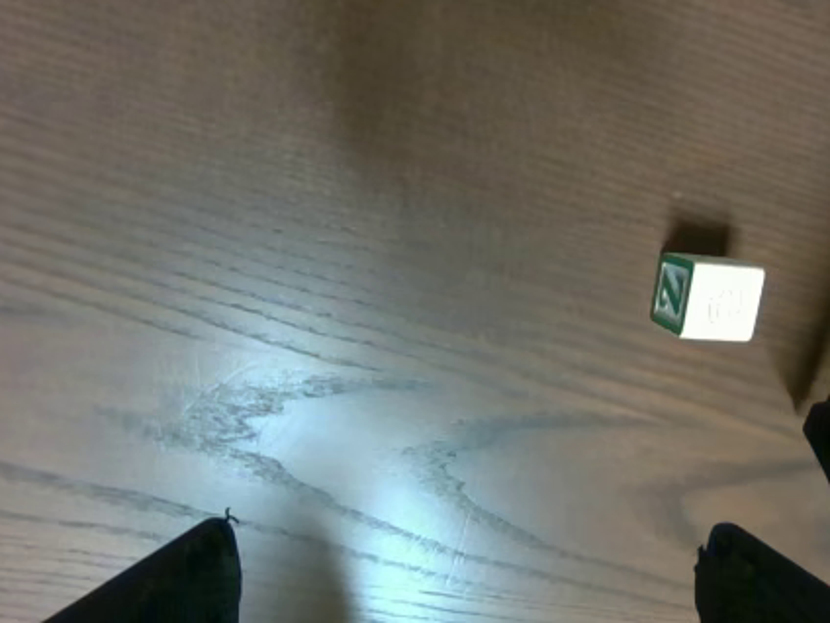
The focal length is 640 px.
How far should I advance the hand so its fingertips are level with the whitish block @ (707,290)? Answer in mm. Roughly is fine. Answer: About 151 mm.
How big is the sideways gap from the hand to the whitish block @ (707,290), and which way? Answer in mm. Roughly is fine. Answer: Right by 90 mm.
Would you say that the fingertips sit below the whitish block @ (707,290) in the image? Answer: Yes.
